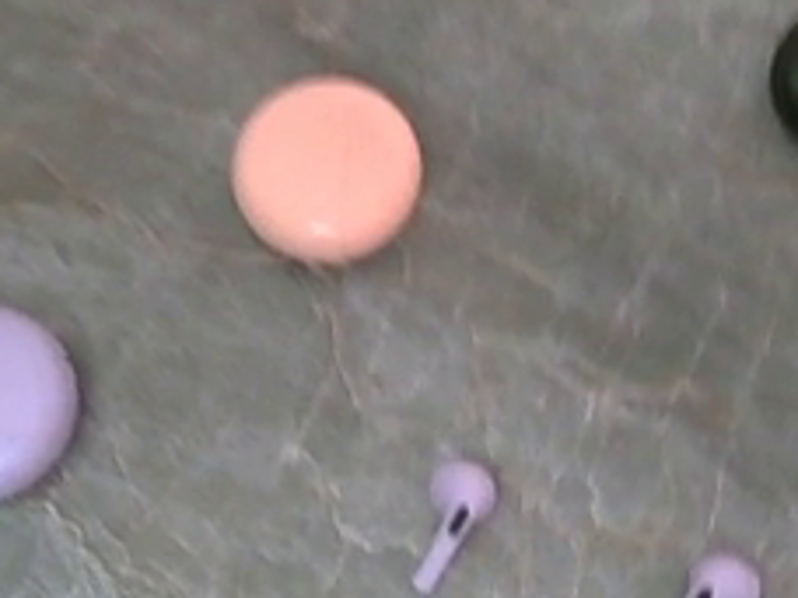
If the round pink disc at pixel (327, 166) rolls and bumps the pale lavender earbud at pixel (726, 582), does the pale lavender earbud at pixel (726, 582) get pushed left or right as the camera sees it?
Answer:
right
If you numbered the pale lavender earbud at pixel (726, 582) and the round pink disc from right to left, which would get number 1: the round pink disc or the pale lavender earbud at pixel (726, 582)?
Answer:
the pale lavender earbud
